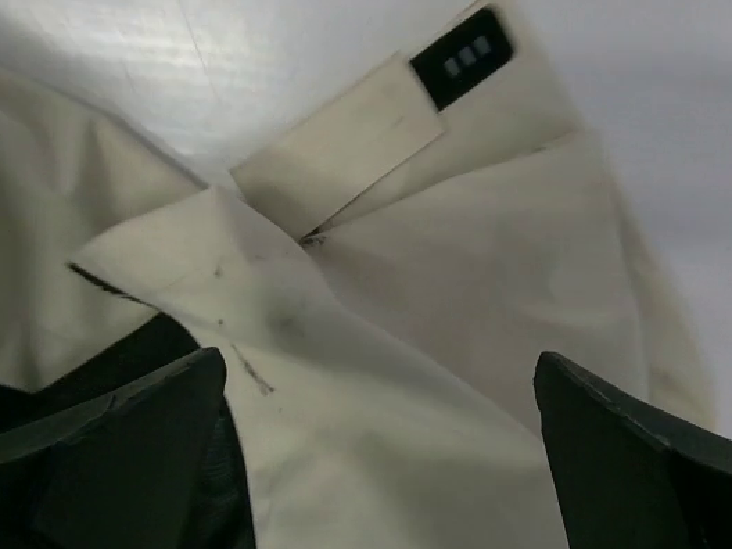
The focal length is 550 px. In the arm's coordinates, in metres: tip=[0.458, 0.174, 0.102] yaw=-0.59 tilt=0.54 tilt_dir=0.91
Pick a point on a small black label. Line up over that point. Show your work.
Small black label: at (462, 57)
Where the gripper would land: (378, 283)
Error right in the image ≈ 0.030 m
Error up in the image ≈ 0.081 m
Image right, in the arm's axes = (cos(yaw), sin(yaw)) = (cos(-0.59), sin(-0.59)) = (0.831, -0.556)
Image up, in the arm's axes = (-sin(yaw), cos(yaw)) = (0.556, 0.831)
Move = error right · image right + error up · image up = 0.030 · (0.831, -0.556) + 0.081 · (0.556, 0.831) = (0.070, 0.051) m
New position = tip + move = (0.458, 0.174) + (0.070, 0.051) = (0.528, 0.225) m
Length of the move = √(0.070² + 0.051²) = 0.087 m
Lined up before moving (within 0.02 m)? 0.087 ≥ 0.02, so no
